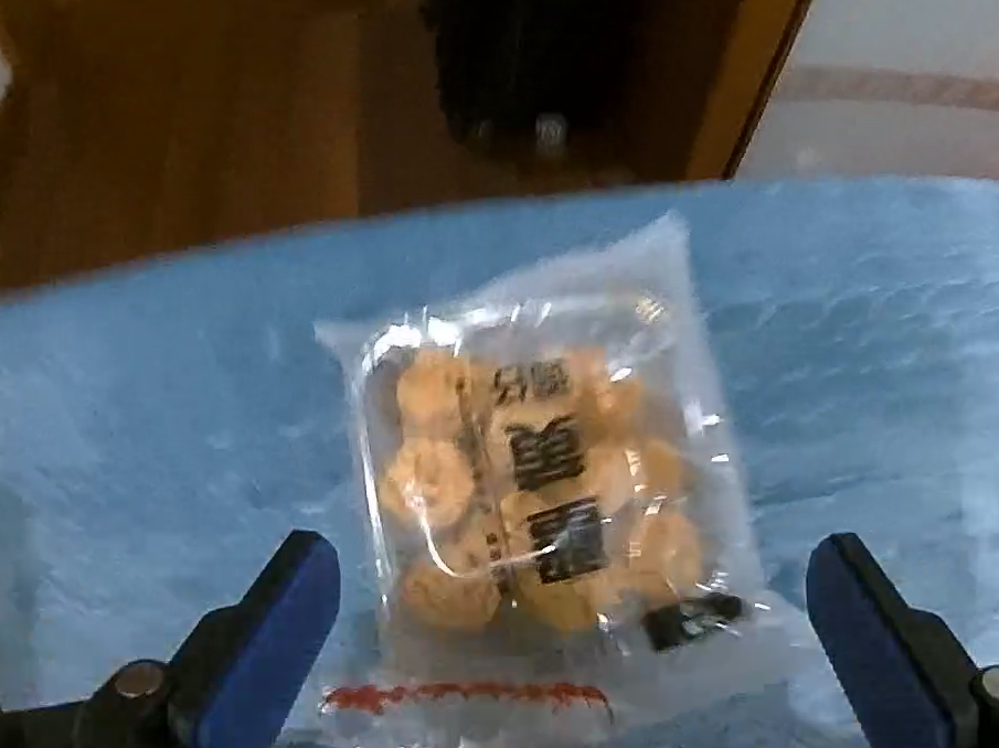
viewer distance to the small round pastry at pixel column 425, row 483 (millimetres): 150
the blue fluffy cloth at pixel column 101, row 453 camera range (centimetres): 18
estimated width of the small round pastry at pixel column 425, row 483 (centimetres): 2
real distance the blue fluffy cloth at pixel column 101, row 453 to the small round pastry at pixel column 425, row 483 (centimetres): 12
